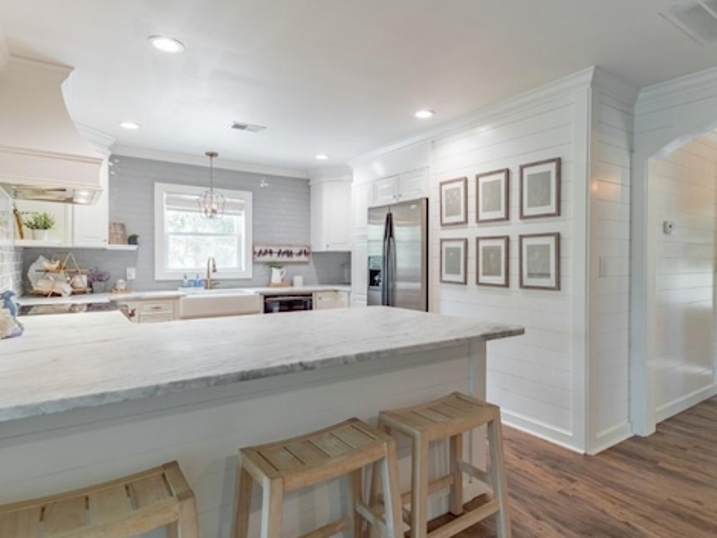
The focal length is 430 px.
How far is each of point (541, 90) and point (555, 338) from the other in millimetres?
1770

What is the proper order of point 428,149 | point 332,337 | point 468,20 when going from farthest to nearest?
point 428,149
point 468,20
point 332,337

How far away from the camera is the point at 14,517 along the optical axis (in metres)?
1.12

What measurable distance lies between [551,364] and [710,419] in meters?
1.61

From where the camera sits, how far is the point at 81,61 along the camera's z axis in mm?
2763

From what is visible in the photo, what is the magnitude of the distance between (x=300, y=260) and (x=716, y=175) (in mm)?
4765

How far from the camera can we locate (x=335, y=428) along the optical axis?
1.61 metres

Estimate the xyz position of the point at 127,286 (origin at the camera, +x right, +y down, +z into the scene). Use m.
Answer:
(-2.53, 0.20, 4.94)

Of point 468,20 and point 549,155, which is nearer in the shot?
point 468,20

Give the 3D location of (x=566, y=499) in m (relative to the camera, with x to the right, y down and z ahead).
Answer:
(1.15, 1.27, 2.24)

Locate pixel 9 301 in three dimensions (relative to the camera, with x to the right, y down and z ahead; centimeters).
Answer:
(-185, 18, 244)

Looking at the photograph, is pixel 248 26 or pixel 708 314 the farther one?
pixel 708 314

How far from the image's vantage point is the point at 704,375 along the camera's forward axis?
12.0ft

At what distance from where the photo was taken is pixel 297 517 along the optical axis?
5.60 feet

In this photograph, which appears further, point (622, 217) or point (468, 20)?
point (622, 217)

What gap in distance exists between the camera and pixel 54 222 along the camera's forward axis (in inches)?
159

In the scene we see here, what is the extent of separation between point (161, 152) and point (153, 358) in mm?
4223

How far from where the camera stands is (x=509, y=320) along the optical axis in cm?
326

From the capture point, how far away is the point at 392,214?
4457 mm

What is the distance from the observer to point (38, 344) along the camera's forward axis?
67.9 inches

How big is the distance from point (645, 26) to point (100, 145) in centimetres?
462

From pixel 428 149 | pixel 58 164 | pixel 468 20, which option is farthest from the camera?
pixel 428 149

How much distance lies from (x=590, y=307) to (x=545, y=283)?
0.36m
